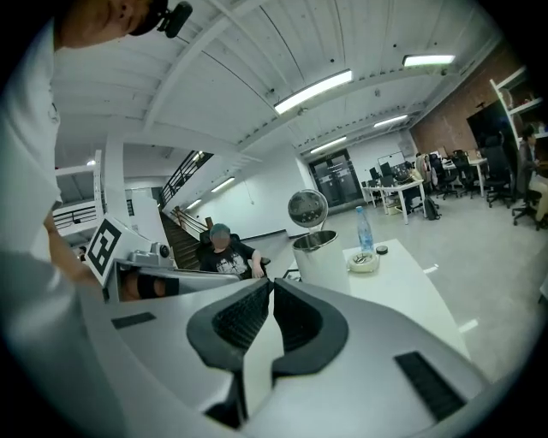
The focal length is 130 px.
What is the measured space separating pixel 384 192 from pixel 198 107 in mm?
4850

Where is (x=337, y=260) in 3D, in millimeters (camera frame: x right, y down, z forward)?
(164, 106, 294)

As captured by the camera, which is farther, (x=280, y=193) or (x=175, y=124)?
(x=280, y=193)

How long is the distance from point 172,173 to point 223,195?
2797mm

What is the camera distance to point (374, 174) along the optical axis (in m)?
3.24

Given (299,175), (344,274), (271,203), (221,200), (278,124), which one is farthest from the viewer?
(221,200)

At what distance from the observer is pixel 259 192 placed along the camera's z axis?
4.36m

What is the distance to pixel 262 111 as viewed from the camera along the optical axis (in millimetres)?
2013

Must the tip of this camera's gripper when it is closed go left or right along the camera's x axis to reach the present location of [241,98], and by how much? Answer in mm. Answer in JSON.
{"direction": "left", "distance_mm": 468}

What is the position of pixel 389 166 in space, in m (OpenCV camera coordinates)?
(2.439, -1.081, 2.048)

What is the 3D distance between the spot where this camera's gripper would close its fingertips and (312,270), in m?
0.23

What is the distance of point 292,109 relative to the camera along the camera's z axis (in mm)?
2111

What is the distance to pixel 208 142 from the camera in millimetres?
2217

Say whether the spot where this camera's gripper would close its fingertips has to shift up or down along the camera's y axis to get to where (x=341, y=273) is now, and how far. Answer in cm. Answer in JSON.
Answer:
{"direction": "down", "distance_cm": 9.0}

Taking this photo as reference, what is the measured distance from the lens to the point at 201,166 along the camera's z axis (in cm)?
365.8

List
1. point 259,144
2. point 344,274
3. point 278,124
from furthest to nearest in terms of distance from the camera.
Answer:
point 259,144
point 278,124
point 344,274

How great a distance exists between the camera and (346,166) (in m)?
4.52

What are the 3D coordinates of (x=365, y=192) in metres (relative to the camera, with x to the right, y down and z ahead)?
(3.663, -0.994, 4.418)

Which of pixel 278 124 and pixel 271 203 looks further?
pixel 271 203

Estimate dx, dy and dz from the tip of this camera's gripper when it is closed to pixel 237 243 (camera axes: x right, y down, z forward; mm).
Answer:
(-362, 217, 1233)

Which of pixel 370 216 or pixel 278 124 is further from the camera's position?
pixel 370 216

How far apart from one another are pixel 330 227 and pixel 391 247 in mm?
3695

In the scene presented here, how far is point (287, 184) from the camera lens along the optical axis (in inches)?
153.26

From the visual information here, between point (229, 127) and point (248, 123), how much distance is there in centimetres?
40.1

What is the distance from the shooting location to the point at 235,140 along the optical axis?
269.9 cm

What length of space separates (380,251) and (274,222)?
3.91 metres

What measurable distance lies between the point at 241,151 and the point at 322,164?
11.548 ft
